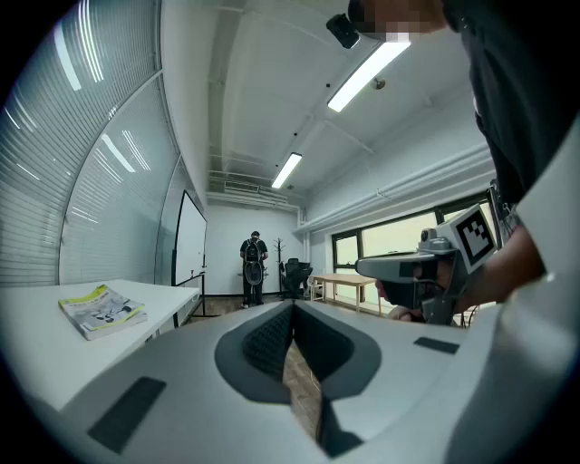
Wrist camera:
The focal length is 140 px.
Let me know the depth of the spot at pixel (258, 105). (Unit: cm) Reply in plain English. In camera coordinates, the spot at pixel (258, 105) has a depth of 158.3 cm.
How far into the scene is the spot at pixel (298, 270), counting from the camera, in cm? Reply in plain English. Looking through the camera, the spot at pixel (298, 270) is about 298.6 cm away.
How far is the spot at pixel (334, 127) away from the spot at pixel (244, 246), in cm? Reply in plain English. Between the spot at pixel (334, 127) and the spot at pixel (244, 246), the distance is 269.2 cm.
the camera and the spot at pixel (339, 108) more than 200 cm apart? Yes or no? No
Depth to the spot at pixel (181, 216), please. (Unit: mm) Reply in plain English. Looking through the camera, the spot at pixel (181, 216) is about 1004 mm away.
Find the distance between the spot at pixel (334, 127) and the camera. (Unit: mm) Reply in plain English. The estimated depth of the spot at pixel (334, 127) from the camera is 1780 mm.
